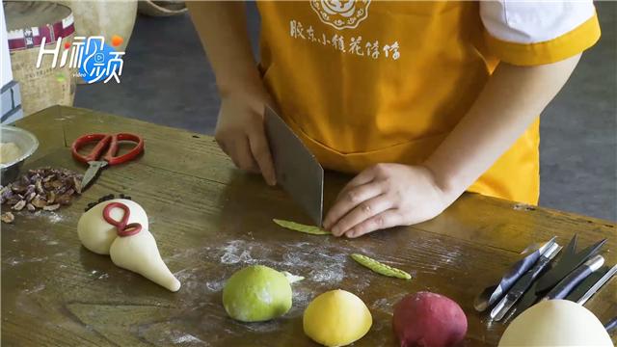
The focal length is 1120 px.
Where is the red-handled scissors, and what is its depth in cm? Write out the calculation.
Position in the image: (107, 156)
Opposite edges: (76, 159), (143, 139)
Span in pixels = √((143 - 76)² + (159 - 139)²) = 70 px
Actual span ≈ 10.0 cm
Distance from the camera = focal length · actual span / span in pixels = 1120 · 10.0 / 70 = 160.0 cm
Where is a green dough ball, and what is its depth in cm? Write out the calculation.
Position in the image: (256, 294)
Opposite edges: (223, 298), (290, 290)
Span in pixels = √((290 - 223)² + (298 - 290)²) = 67 px
Actual span ≈ 7.5 cm
Distance from the camera = focal length · actual span / span in pixels = 1120 · 7.5 / 67 = 125.4 cm
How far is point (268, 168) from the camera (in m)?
1.537
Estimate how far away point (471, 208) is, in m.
1.464
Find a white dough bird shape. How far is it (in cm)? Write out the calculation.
Position in the image: (125, 240)
Opposite edges: (90, 209), (179, 288)
Span in pixels = √((179 - 90)² + (288 - 209)²) = 119 px
Actual span ≈ 14.4 cm
Distance from the camera = focal length · actual span / span in pixels = 1120 · 14.4 / 119 = 135.5 cm
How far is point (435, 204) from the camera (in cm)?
143.1
